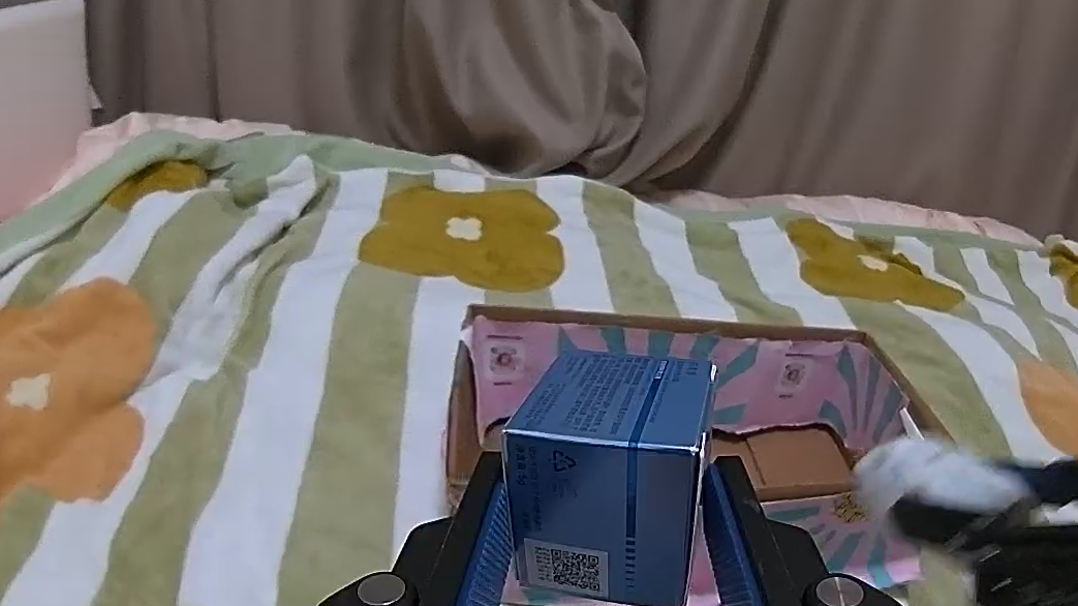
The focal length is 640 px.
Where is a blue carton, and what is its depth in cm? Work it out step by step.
Pixel: (607, 480)
Opposite edges: (504, 464), (701, 486)
Size in pixels = sqrt((701 - 504)^2 + (486 - 464)^2) = 198 px
Real size: about 3.6 cm
Depth = focal length * real size / size in pixels = 640 * 3.6 / 198 = 11.6 cm
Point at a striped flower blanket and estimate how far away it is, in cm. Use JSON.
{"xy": [95, 464], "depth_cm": 35.6}
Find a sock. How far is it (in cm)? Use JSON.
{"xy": [912, 470], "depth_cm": 23.3}
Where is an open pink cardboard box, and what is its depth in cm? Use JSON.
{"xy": [509, 361], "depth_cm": 45.7}
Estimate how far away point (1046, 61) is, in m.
1.044
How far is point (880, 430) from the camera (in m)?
0.452
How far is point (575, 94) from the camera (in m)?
0.936
